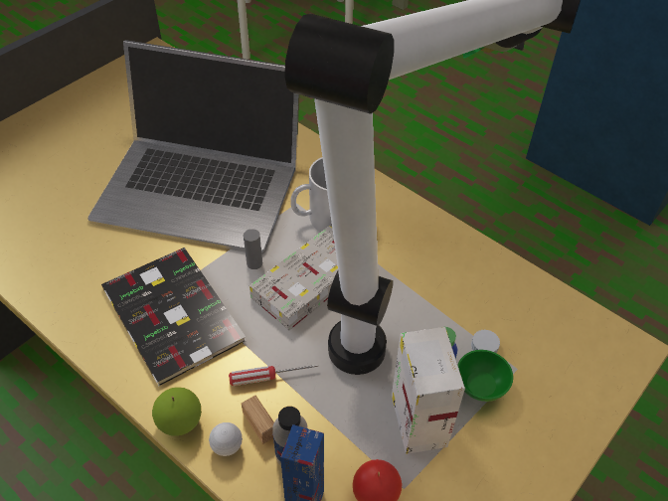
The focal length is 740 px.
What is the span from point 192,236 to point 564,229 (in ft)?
4.32

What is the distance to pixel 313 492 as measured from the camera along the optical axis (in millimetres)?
945

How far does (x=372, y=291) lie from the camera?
103.3 cm

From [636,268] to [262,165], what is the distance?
1.25 m

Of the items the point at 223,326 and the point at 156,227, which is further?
the point at 156,227

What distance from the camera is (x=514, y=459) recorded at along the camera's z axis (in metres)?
1.09

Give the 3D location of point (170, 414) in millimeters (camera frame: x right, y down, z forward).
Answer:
(-233, 233, 1065)

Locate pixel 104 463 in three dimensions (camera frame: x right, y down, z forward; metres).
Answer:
(-0.535, 0.498, 1.751)

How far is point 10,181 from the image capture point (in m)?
1.45

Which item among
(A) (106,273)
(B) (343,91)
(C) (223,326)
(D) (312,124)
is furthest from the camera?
(D) (312,124)

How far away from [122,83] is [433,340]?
100.0 centimetres

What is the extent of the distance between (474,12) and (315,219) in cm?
61.7

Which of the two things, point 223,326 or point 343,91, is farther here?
point 223,326

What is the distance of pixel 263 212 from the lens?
1385mm

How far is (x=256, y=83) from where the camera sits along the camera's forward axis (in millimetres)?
1375

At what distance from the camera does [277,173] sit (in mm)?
1452

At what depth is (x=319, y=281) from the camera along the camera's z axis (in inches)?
49.29
